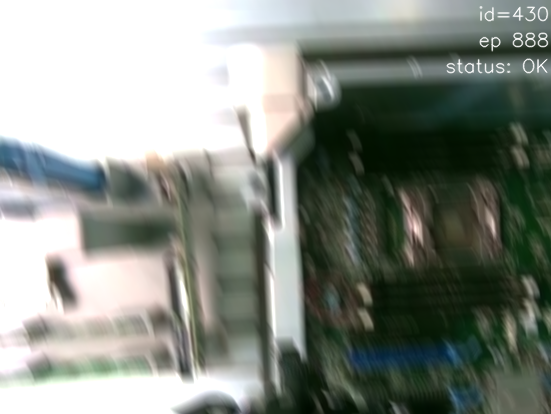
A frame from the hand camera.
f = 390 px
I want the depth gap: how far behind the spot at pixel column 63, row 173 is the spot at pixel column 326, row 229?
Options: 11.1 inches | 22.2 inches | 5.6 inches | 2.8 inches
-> 2.8 inches
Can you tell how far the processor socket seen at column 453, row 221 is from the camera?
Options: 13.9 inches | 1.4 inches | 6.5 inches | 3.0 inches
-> 13.9 inches
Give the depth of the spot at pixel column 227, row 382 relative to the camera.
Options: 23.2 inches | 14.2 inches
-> 14.2 inches
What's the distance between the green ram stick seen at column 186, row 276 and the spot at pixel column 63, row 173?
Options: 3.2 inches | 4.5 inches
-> 4.5 inches
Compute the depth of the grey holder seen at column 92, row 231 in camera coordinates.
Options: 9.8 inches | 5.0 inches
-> 9.8 inches
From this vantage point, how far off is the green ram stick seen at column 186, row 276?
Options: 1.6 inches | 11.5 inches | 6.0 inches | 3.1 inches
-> 11.5 inches
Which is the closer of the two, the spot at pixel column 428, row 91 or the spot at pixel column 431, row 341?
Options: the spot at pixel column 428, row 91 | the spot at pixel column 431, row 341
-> the spot at pixel column 428, row 91
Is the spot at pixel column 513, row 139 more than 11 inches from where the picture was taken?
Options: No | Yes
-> Yes
